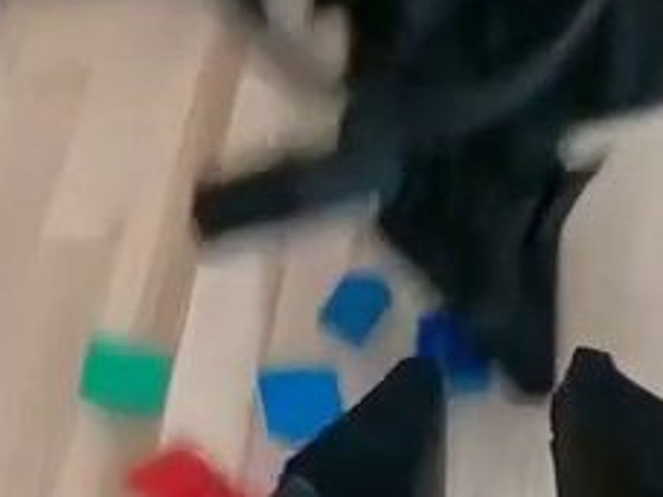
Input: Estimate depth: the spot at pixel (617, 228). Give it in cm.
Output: 43.5 cm.
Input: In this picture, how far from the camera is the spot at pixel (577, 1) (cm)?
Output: 24.6 cm.
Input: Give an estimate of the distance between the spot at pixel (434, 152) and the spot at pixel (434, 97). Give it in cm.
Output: 1.6 cm.
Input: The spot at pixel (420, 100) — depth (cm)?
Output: 26.1 cm.
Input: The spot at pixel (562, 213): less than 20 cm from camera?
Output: Nope.
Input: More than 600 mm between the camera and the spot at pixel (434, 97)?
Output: Nope.
